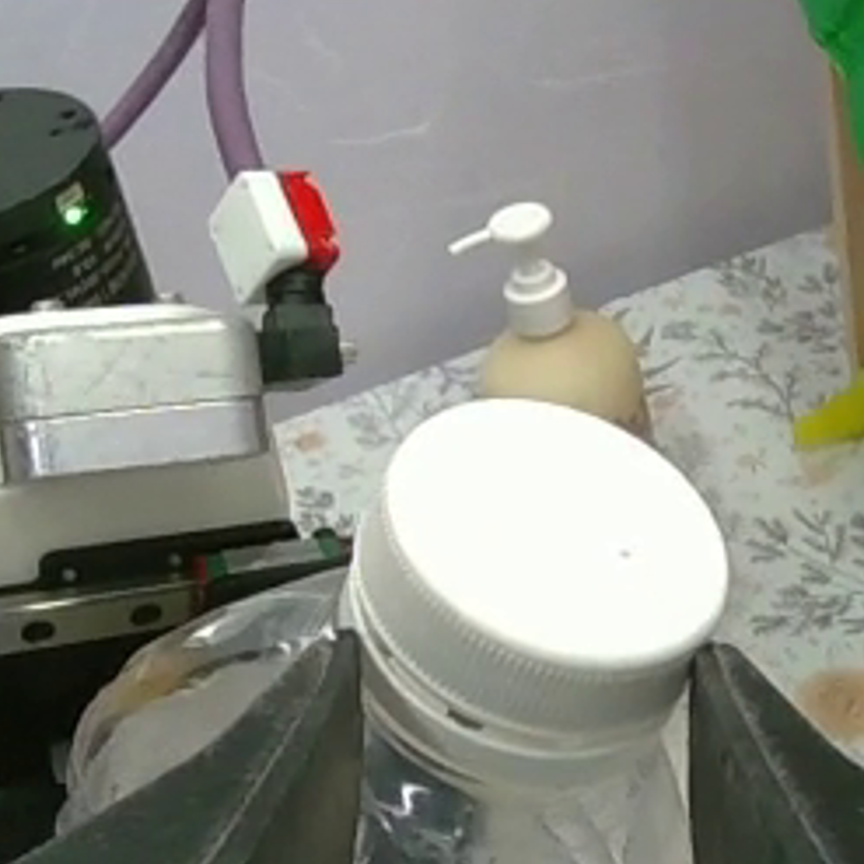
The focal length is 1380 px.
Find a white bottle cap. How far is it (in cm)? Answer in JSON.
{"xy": [536, 582], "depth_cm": 13.4}
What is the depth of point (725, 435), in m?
0.770
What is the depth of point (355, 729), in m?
0.127
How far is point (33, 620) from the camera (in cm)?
25.3
